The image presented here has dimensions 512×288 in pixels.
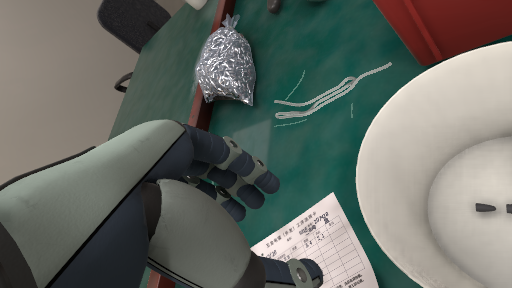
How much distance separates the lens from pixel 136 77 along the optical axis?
3.356 ft

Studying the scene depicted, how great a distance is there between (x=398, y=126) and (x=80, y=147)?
2.376m

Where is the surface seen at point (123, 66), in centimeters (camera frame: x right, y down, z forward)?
(-115.1, -67.3, 248.5)

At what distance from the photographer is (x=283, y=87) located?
0.388 metres

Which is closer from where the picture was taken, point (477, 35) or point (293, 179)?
point (477, 35)

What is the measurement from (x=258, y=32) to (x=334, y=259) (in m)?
0.393

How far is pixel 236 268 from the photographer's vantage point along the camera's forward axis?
0.277 ft

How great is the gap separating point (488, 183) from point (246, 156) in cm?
16.3

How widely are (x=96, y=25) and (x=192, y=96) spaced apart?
2341mm

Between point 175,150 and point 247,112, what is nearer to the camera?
point 175,150

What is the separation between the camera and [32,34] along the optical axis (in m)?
2.051

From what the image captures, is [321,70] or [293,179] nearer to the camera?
[293,179]

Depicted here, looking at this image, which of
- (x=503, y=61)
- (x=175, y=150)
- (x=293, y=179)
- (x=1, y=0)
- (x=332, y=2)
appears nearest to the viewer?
(x=175, y=150)

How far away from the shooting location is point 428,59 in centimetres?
24.3

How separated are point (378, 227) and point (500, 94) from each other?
0.102m

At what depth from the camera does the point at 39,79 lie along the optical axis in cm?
202.0

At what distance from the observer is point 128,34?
1.649m

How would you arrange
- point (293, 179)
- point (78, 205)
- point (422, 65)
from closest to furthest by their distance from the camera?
point (78, 205) < point (422, 65) < point (293, 179)

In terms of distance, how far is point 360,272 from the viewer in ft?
0.738

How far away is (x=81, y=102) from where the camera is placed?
218.1 cm

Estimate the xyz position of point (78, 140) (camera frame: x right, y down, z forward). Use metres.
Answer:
(-1.309, -0.026, 2.109)

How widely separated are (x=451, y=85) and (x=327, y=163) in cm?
14.4

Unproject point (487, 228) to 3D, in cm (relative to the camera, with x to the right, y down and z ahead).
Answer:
(14.6, 5.3, 18.0)
